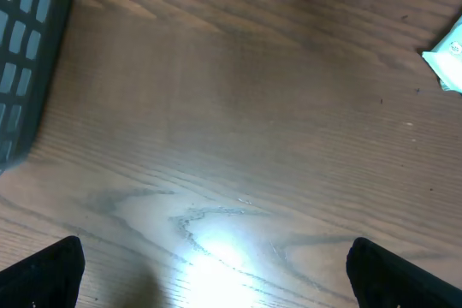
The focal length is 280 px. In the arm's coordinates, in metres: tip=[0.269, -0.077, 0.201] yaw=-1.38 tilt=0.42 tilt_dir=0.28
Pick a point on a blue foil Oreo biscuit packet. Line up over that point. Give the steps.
Blue foil Oreo biscuit packet: at (455, 59)
Going straight down, the gripper lands at: (219, 178)
Error right in the image ~ 0.238 m
Error up in the image ~ 0.125 m
Image right, in the arm's axes = (cos(yaw), sin(yaw)) = (cos(-1.38), sin(-1.38)) = (0.190, -0.982)
Image up, in the arm's axes = (-sin(yaw), cos(yaw)) = (0.982, 0.190)
Move = error right * image right + error up * image up = 0.238 * (0.190, -0.982) + 0.125 * (0.982, 0.190) = (0.168, -0.210) m
Target = tip + move = (0.269, -0.077) + (0.168, -0.210) = (0.437, -0.287) m
Distance to move = sqrt(0.168**2 + (-0.210)**2) = 0.269 m
Already lined up (within 0.02 m)? 0.269 >= 0.02, so no
